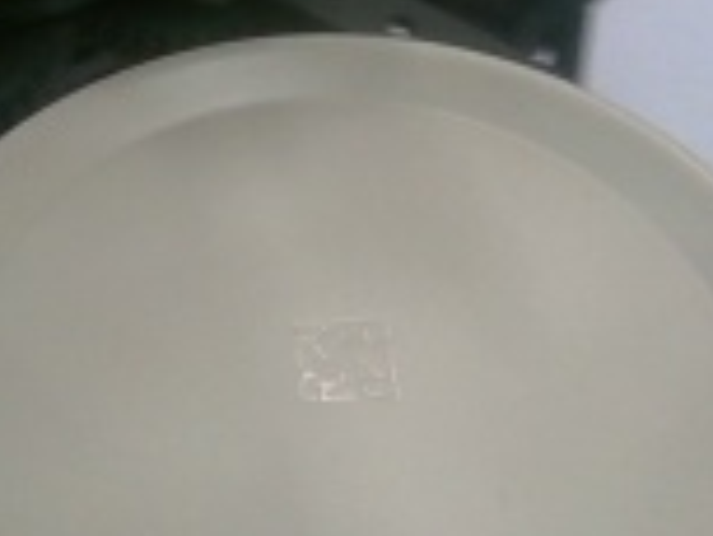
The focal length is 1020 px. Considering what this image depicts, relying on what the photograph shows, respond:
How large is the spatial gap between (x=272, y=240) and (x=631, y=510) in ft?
0.109

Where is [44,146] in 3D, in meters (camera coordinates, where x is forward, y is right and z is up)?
(0.085, -0.027, 0.010)

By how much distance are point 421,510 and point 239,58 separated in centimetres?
4.4

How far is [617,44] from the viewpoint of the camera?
1.283ft

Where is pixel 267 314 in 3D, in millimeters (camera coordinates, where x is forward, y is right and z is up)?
(79, -7, -4)

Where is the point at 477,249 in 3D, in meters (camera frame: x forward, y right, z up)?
(0.085, 0.010, 0.002)

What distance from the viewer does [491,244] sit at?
3.35 inches

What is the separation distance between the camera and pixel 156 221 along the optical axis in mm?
82

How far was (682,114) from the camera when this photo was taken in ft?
1.200

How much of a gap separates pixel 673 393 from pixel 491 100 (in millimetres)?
30

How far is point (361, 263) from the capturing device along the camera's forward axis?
83 millimetres

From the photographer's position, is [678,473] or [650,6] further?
[650,6]

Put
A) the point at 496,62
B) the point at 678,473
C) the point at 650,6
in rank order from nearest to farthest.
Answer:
the point at 678,473, the point at 496,62, the point at 650,6

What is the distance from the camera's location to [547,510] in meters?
0.073

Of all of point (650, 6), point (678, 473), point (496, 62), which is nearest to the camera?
point (678, 473)

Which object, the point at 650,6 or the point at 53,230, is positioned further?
the point at 650,6

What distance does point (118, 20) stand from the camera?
12.1cm

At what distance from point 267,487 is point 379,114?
36 mm

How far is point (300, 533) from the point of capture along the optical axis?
7.0 cm

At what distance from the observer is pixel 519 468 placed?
2.92 inches
